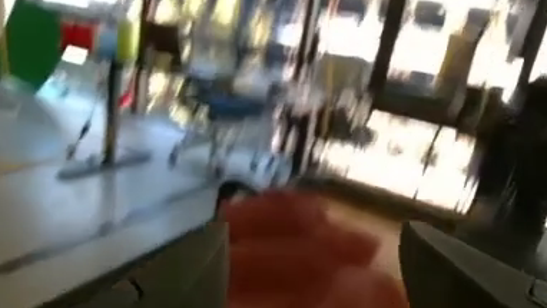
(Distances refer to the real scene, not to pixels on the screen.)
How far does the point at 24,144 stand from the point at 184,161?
113.9 centimetres

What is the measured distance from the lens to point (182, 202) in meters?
2.890

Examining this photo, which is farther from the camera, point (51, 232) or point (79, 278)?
point (51, 232)

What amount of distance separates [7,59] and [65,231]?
9.384ft

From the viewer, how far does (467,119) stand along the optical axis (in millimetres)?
1103

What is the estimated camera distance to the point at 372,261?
622 millimetres

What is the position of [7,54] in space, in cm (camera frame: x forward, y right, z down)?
(437.0, -250.5, -94.5)

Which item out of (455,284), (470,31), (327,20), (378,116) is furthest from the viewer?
(327,20)

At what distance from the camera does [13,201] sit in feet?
8.206

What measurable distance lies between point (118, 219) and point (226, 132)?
1510mm

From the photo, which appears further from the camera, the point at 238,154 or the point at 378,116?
the point at 238,154

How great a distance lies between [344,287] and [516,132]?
337 mm

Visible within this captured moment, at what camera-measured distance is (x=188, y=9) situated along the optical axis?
3975 mm

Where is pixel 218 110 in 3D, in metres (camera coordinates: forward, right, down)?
(3.314, -0.392, -0.305)

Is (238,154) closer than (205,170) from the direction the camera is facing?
No

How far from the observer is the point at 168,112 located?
4.259 metres

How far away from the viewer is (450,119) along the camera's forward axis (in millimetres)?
1118

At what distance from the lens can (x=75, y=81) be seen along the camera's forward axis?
4486mm

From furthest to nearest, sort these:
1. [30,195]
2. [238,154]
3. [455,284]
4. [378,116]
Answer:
[238,154] > [30,195] > [378,116] > [455,284]

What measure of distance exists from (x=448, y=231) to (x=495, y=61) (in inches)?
36.53

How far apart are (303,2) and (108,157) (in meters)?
1.874

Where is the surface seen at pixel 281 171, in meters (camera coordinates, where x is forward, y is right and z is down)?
(3.699, 0.063, 0.138)

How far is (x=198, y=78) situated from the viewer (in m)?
2.298
